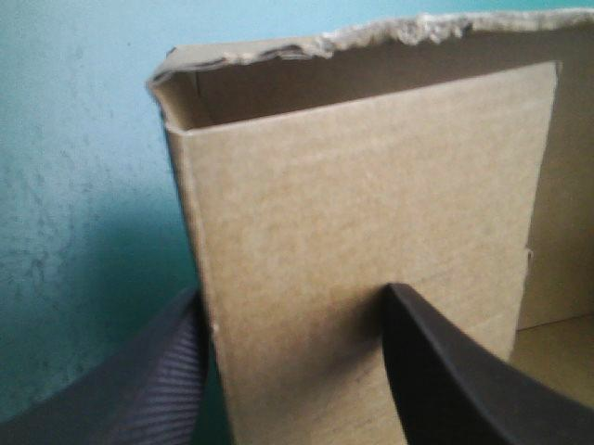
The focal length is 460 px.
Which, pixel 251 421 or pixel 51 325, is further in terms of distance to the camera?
pixel 51 325

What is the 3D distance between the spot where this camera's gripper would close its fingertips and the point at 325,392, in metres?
0.022

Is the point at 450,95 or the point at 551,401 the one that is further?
the point at 450,95

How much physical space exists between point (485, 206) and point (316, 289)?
5.3 centimetres

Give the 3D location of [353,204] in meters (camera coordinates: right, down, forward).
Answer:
(0.014, 0.001, 0.105)

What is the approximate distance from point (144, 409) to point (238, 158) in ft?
0.150

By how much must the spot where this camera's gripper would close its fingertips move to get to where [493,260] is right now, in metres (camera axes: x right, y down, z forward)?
(0.056, -0.014, 0.014)

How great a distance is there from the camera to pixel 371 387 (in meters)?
0.131

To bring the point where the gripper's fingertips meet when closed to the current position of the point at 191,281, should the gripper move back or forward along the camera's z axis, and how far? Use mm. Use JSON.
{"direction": "forward", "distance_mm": 198}

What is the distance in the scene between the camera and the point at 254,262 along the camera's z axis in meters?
0.099

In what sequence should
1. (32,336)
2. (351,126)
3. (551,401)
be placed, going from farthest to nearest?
1. (32,336)
2. (351,126)
3. (551,401)

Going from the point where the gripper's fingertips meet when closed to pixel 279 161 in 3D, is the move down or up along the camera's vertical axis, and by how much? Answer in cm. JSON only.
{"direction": "up", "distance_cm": 3.9}

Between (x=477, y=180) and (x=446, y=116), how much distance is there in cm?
2.2

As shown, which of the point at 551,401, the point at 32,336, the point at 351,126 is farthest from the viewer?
the point at 32,336

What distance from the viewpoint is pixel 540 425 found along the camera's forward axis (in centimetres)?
6.1

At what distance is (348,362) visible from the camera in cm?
12.3

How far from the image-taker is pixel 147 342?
0.289 feet

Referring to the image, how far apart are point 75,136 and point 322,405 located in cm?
24.7

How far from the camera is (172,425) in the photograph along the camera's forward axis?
8.9 centimetres

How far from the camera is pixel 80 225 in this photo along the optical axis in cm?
28.9

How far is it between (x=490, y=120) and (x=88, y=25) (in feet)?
0.959

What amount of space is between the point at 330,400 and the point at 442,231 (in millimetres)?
55

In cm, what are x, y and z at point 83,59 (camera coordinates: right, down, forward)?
(-14.0, -9.3, 30.9)

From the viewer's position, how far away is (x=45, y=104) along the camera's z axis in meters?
0.292

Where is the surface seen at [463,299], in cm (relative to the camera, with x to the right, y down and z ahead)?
(5.0, 2.9, 13.4)

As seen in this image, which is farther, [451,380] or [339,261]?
[339,261]

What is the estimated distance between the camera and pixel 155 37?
339 mm
